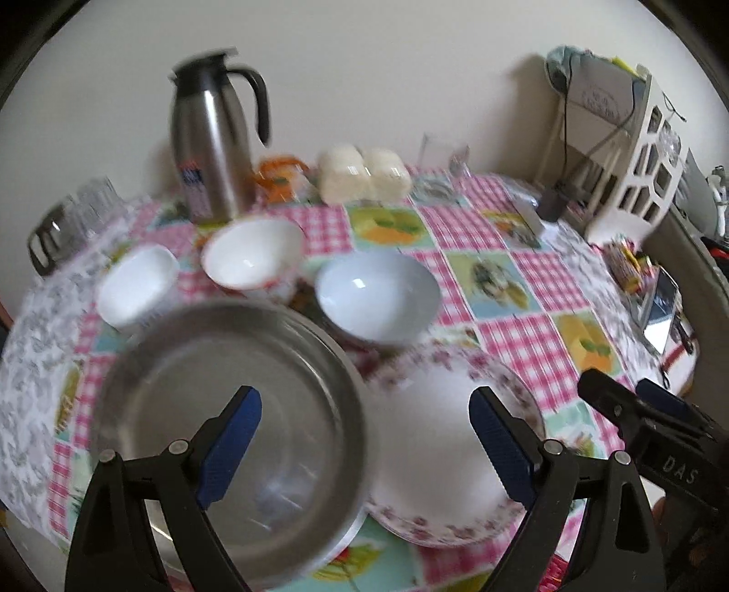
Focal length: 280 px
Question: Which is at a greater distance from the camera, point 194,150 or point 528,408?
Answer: point 194,150

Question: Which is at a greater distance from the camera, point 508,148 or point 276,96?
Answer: point 508,148

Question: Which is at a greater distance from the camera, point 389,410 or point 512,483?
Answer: point 389,410

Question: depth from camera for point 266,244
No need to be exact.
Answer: 32 centimetres

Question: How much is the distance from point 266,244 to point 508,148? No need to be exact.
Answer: 65 centimetres

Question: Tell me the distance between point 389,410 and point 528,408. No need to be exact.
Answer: 13 centimetres

